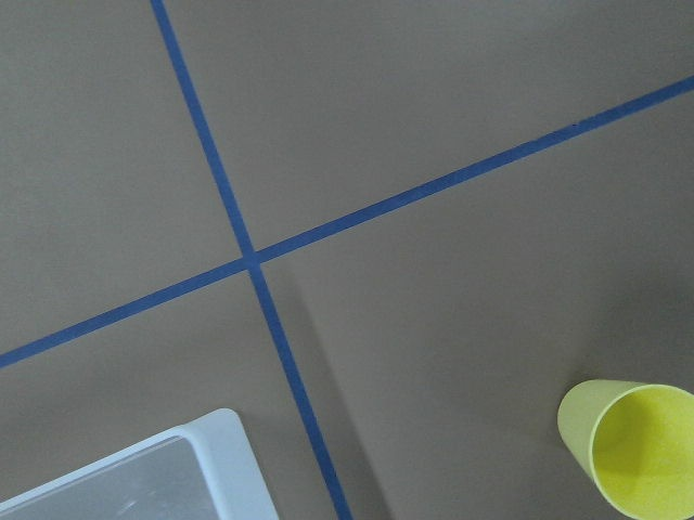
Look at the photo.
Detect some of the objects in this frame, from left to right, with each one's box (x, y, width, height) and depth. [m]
- white plastic tray: [0, 410, 278, 110], 0.277 m
- yellow cup: [557, 380, 137, 140], 0.354 m

